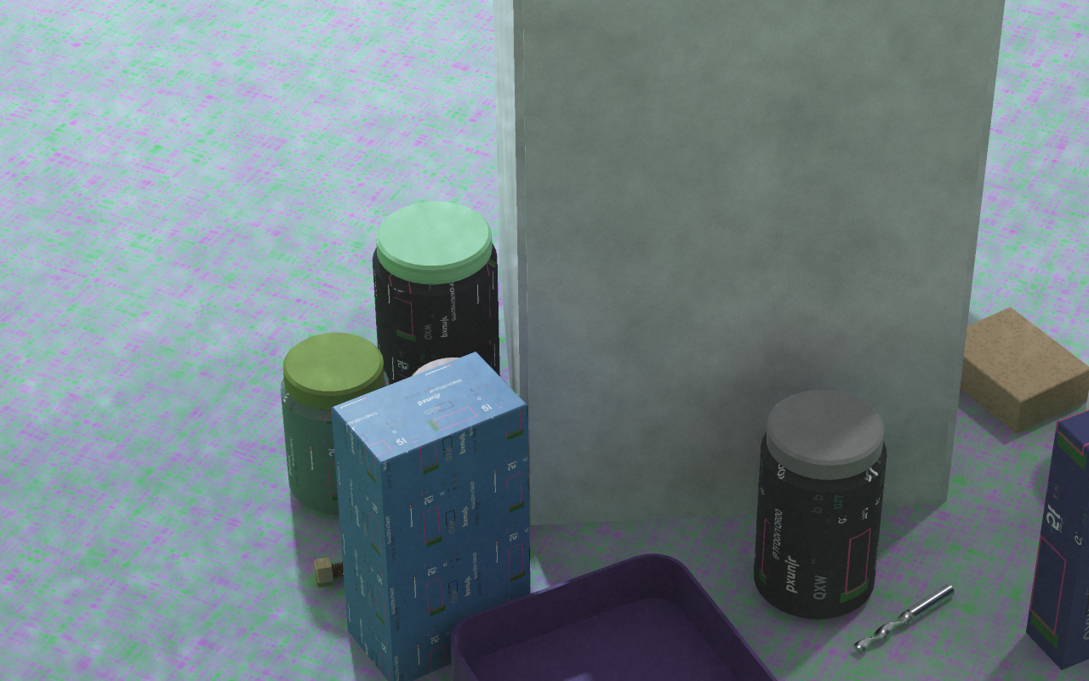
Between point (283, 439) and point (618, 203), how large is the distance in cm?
33.8

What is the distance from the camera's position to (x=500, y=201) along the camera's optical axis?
1796 millimetres

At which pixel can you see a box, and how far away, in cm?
(1020, 371), 174.3 cm

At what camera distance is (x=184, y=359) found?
1805 mm

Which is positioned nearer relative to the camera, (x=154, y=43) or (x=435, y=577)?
(x=435, y=577)

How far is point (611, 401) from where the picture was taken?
1.611 m

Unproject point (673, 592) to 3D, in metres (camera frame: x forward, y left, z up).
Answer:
(1.604, -0.078, -0.153)

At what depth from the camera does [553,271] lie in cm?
154.7

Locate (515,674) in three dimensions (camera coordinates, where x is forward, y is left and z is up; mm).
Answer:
(1563, 17, -198)

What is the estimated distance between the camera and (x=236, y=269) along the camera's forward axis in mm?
1885

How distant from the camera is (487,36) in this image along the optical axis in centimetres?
213.0

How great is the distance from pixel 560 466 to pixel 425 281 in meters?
0.146

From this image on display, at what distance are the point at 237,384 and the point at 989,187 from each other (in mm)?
583

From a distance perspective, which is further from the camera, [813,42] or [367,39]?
[367,39]

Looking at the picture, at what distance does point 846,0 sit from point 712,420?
304mm

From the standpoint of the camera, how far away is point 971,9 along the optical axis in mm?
1455

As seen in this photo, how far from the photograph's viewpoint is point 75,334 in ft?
5.995

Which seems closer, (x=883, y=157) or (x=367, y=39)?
(x=883, y=157)
